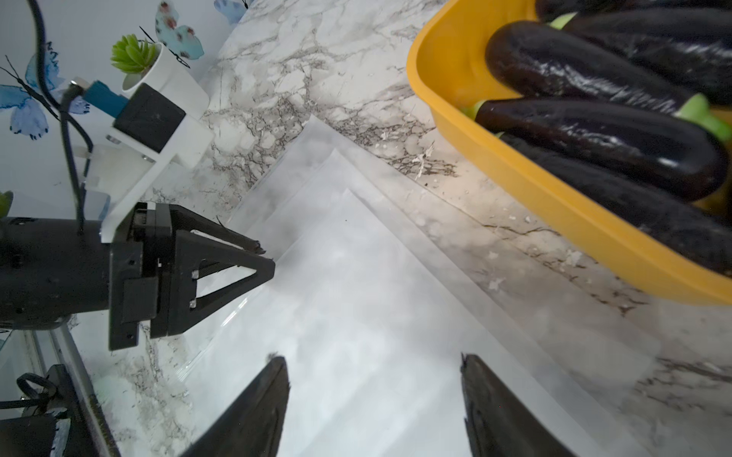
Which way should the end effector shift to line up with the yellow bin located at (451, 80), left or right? right
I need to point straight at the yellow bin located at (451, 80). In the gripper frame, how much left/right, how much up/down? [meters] right 0.066 meters; up 0.095 meters
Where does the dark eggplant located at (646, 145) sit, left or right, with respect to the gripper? right
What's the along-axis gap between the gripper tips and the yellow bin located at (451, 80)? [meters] 0.175 meters
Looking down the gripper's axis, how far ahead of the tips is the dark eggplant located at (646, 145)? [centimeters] 8.1 centimeters
